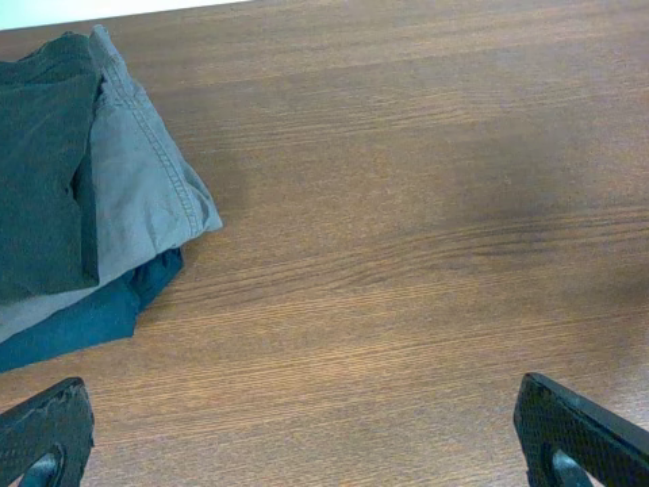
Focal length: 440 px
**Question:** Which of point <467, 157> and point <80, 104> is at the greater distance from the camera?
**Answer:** point <467, 157>

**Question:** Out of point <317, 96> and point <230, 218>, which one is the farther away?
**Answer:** point <317, 96>

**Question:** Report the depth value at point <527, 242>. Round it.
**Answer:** 42 cm

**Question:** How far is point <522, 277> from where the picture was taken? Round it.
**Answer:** 41 cm

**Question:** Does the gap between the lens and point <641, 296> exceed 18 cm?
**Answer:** yes

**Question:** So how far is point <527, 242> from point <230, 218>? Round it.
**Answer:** 29 cm

